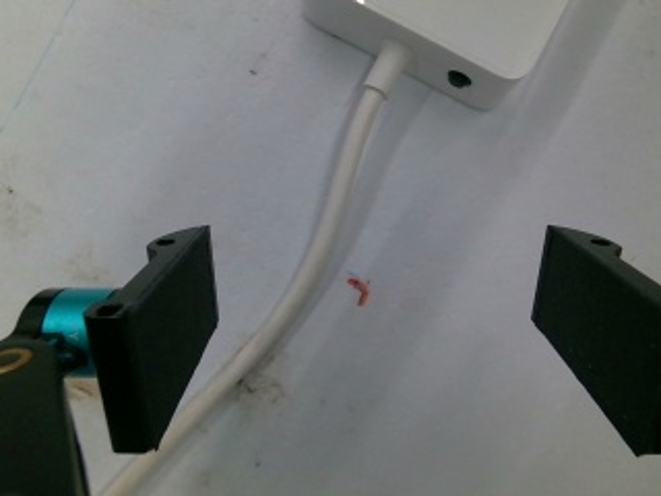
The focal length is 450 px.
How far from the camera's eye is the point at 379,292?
0.561 feet

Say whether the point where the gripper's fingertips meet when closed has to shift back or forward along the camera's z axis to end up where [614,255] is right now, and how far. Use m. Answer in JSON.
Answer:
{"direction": "back", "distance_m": 0.025}

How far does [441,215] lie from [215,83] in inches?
3.97

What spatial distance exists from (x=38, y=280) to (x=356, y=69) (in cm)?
14.7

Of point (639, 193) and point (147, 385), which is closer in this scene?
point (147, 385)

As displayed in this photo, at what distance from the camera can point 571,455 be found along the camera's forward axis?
169 millimetres

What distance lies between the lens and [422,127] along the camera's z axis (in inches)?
6.77

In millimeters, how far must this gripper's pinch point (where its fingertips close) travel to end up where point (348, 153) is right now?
64

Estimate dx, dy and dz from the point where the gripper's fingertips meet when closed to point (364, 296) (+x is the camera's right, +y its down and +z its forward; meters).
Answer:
(0.002, 0.011, 0.058)

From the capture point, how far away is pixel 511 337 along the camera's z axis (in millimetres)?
170

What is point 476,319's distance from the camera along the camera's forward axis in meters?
0.170

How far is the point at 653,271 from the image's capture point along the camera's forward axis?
0.557 ft

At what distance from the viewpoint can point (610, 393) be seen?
8.2 cm

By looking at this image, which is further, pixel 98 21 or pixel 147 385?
pixel 98 21

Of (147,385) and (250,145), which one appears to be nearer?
(147,385)

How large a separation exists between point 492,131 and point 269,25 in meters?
0.096

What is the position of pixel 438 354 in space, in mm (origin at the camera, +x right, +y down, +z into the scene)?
(41, 41, 170)

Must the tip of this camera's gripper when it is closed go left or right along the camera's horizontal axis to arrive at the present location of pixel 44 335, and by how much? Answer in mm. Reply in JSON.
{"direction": "left", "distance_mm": 60}

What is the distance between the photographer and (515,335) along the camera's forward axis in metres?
0.170

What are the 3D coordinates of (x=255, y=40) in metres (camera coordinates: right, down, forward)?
(-0.029, -0.081, 0.174)

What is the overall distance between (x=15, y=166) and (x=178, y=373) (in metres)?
0.139

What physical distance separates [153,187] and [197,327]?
0.308ft

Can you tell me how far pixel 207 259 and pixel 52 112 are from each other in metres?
0.115

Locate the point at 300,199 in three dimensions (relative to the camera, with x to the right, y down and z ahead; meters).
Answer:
(-0.011, -0.019, 0.172)

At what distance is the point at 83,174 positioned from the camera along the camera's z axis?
0.571ft
